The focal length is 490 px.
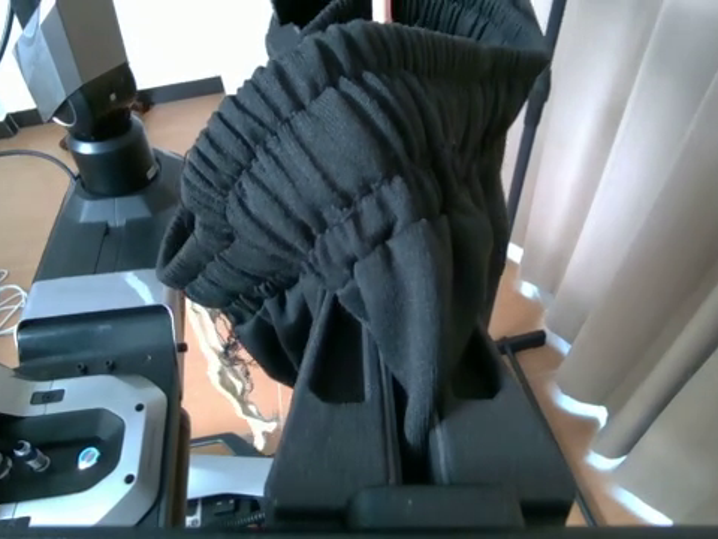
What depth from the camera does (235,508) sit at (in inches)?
37.23

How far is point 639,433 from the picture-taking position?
1.032 metres

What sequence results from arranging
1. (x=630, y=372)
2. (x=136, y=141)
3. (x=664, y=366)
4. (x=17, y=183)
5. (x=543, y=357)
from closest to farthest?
(x=136, y=141) < (x=664, y=366) < (x=630, y=372) < (x=543, y=357) < (x=17, y=183)

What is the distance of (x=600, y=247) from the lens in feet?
3.575

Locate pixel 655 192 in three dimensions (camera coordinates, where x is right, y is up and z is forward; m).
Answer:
(0.545, 0.141, 0.883)

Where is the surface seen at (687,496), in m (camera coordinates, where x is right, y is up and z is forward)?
(0.679, -0.469, 0.986)

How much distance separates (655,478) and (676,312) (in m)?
0.379

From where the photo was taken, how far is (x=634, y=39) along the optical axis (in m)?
0.817

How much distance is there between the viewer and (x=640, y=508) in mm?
1108

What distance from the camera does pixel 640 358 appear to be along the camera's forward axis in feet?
3.520

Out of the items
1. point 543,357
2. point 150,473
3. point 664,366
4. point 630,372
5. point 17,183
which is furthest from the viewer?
point 17,183

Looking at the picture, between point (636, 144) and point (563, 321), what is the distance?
2.060 feet

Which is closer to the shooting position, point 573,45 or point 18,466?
point 18,466

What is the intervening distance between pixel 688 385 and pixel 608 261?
337 millimetres

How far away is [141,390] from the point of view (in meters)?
0.427

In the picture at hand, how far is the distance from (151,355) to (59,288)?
12.6 cm

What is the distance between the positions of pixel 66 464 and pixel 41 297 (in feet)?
0.575

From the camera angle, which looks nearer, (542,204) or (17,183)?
(542,204)

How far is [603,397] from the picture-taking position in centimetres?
122.8

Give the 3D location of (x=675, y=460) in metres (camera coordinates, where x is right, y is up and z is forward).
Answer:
(0.629, -0.380, 0.950)

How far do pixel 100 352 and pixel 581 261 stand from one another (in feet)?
3.509

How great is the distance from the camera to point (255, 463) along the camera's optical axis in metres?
0.976

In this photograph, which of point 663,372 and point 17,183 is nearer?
point 663,372
